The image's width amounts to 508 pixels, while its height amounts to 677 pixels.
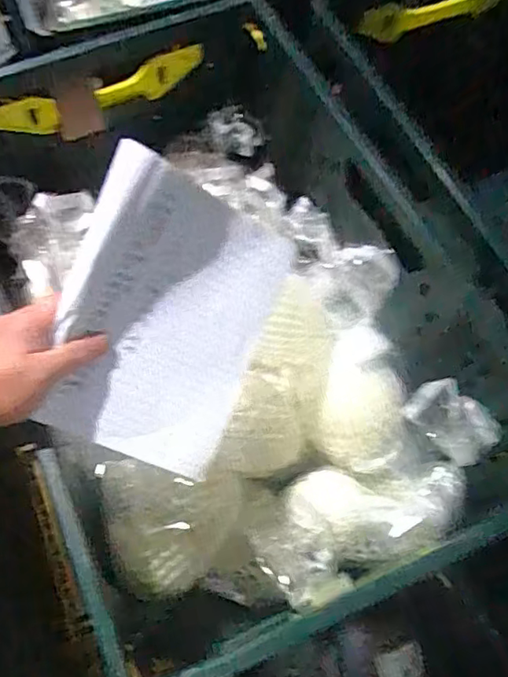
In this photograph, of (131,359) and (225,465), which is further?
(225,465)

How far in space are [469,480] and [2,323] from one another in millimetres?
432

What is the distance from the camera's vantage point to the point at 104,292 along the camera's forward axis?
0.420 m

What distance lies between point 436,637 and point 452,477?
1.223ft

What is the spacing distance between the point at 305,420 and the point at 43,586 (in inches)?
11.87

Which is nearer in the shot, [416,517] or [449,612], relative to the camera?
[416,517]

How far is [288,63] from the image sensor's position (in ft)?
2.326

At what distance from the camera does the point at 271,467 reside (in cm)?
56.8

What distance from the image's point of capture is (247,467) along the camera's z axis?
557mm

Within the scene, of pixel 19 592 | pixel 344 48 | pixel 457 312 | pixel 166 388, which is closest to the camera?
pixel 166 388

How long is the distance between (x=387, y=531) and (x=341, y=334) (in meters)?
0.198

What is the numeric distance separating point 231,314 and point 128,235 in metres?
0.108

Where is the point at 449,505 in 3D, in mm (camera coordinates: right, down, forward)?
(182, 159, 547)

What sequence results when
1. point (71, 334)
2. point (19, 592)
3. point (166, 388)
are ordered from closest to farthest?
point (71, 334) < point (166, 388) < point (19, 592)

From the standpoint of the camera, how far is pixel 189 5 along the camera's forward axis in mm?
654

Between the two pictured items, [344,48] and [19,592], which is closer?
[19,592]

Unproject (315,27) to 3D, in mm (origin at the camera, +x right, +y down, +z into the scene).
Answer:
(69, -359, 713)

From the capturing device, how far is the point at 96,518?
1.710 feet

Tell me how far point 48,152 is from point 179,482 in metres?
0.446

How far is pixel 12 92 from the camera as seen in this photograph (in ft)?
2.018

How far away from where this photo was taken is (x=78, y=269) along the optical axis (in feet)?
1.327

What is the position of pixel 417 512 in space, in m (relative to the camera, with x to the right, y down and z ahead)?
(0.151, 0.165, 0.541)

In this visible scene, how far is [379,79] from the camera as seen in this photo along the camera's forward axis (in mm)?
835
